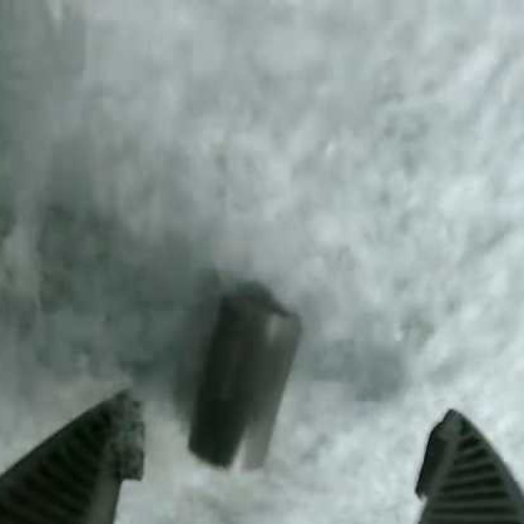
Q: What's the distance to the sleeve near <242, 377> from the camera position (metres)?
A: 0.118 metres
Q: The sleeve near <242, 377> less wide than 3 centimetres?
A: Yep
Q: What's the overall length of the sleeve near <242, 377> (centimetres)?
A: 3.9 centimetres
